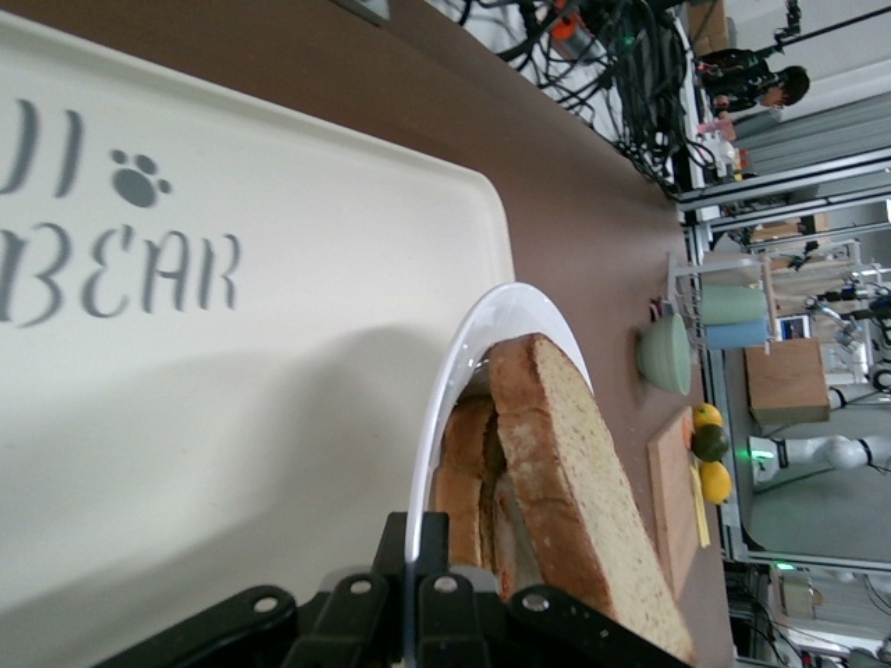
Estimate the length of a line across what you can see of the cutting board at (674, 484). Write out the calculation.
Physical size ~ 24.9 cm
Edge pixels: (667, 426), (686, 579)
Apparent size = sqrt((686 - 667)**2 + (579 - 426)**2) = 154 px
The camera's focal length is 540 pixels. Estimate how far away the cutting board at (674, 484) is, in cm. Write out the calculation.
Depth = focal length * physical size / apparent size = 540 * 24.9 / 154 = 87.3 cm
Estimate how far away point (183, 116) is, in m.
0.201
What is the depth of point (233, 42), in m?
0.227
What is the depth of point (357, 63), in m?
0.298
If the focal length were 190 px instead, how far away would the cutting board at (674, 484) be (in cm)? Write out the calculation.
Depth = focal length * physical size / apparent size = 190 * 24.9 / 154 = 30.7 cm
